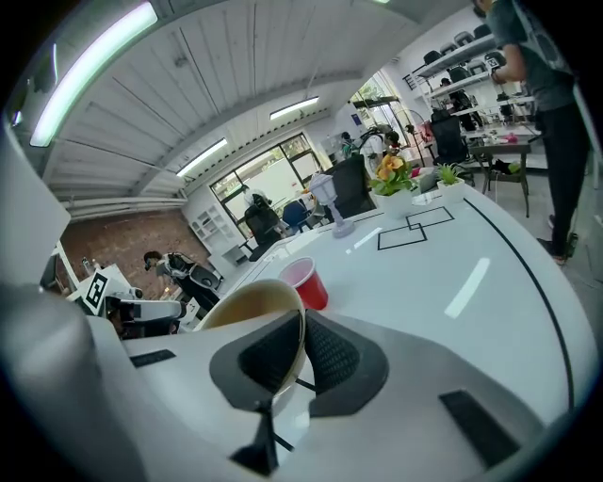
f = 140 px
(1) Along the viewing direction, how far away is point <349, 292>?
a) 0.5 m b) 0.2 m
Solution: b
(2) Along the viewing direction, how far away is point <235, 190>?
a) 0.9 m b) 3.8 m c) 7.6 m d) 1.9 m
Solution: b
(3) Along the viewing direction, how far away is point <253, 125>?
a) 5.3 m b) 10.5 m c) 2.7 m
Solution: c
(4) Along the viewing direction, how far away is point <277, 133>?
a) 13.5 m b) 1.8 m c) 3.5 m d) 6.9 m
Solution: c
